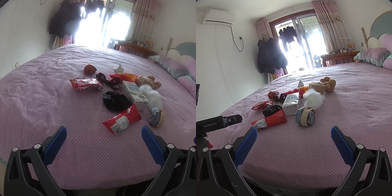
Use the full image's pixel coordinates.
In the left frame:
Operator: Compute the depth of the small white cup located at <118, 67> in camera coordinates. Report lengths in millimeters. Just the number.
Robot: 449
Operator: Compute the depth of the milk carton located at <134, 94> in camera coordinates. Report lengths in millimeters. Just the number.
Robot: 256
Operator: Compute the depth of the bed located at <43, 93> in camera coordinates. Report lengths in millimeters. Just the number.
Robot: 242
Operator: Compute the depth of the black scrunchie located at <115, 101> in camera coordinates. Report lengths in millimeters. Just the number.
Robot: 224
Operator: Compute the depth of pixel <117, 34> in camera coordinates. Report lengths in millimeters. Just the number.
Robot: 2159
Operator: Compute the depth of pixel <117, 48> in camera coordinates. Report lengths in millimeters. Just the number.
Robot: 1874
